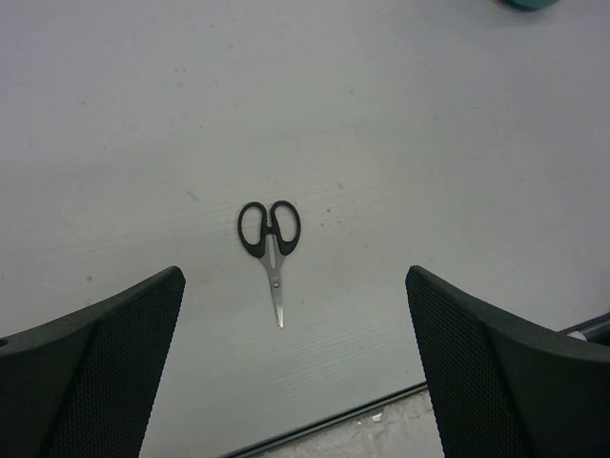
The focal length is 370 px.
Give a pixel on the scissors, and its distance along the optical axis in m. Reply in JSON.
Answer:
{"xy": [270, 243], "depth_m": 0.345}

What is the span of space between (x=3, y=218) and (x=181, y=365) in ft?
0.607

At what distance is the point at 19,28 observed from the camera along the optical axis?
0.316m

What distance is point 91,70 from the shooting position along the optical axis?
0.327 metres

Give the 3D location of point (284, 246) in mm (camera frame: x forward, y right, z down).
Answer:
(347, -25, 14)

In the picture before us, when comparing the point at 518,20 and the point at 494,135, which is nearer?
the point at 494,135

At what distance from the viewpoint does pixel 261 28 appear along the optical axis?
375 millimetres

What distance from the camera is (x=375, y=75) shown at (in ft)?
1.320

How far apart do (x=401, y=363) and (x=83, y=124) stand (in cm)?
36.5

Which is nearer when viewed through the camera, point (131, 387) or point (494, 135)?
point (131, 387)

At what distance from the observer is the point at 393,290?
372mm

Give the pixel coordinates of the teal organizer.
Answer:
(529, 3)

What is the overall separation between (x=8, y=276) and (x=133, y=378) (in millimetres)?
260

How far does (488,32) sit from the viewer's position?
453 mm

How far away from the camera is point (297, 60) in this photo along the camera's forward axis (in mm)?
381

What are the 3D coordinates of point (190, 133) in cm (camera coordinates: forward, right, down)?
(34.2, -11.2, -9.1)

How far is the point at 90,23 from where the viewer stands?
332 millimetres

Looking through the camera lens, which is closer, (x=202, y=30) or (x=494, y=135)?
(x=202, y=30)

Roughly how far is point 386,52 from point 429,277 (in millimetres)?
357
